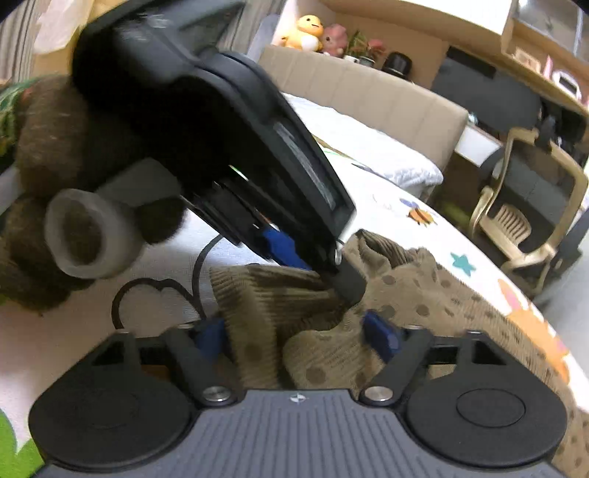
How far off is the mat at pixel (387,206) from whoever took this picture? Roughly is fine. Roughly 40 centimeters
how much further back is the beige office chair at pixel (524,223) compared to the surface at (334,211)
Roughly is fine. Roughly 77 centimeters
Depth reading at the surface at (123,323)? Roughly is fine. Roughly 13 centimeters
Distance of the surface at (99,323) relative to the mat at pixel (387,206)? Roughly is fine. Roughly 39 centimeters
